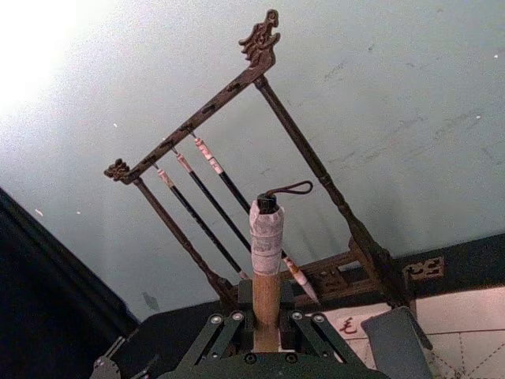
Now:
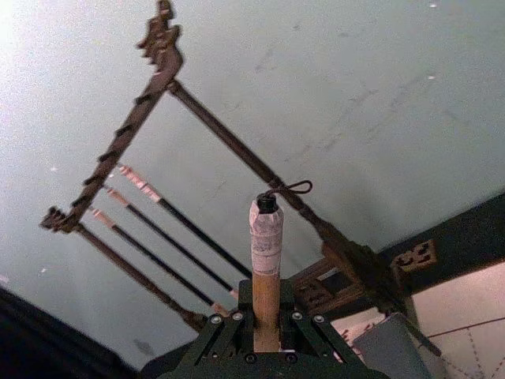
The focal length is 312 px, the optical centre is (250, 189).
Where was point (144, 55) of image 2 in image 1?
[243, 51]
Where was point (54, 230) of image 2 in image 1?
[115, 179]
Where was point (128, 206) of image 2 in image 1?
[191, 172]
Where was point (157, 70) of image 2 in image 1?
[250, 66]
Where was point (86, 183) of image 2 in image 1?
[160, 146]
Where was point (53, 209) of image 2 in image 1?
[119, 161]
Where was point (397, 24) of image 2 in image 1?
[460, 65]
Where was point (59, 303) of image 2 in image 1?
[84, 245]
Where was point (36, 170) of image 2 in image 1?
[99, 122]
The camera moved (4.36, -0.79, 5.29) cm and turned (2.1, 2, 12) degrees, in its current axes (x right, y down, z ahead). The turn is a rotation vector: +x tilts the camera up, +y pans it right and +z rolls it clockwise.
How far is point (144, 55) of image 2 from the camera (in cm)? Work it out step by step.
In image 1: (243, 51)
Lens distortion: small
Without the rotation = (243, 51) rotated by (-2.1, -2, -12) degrees = (205, 70)
Disparity in x = 205 - 144 = 61 px
Pixels from centre = 205 - 250 = -45 px
Depth = (focal length * move right - pixels from centre * move ahead) / disparity = (312 * 4.36 - (-45) * 5.29) / 61 = (1360.32 - (-238.05)) / 61 = 1598.37 / 61 = 26.2 cm
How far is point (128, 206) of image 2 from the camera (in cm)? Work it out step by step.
In image 1: (191, 172)
Lens distortion: small
Without the rotation = (191, 172) rotated by (-2.1, -2, -12) degrees = (179, 197)
Disparity in x = 179 - 128 = 51 px
Pixels from centre = 179 - 250 = -71 px
Depth = (focal length * move right - pixels from centre * move ahead) / disparity = (312 * 4.36 - (-71) * 5.29) / 51 = (1360.32 - (-375.59)) / 51 = 1735.91 / 51 = 34.0 cm
